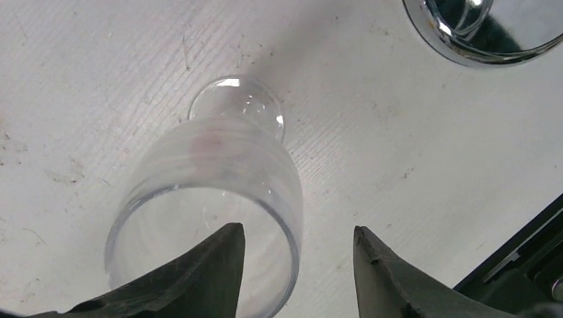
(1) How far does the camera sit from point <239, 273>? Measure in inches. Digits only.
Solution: 5.5
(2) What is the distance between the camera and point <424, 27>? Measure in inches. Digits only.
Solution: 10.7
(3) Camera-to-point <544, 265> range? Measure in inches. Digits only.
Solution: 13.4
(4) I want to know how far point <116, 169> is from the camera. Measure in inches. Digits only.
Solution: 11.6
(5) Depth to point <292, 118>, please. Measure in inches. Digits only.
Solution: 11.5
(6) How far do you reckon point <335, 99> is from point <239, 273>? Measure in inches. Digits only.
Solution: 7.1
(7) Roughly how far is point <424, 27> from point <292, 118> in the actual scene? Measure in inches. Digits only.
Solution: 4.3
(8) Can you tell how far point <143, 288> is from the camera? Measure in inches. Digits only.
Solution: 3.4
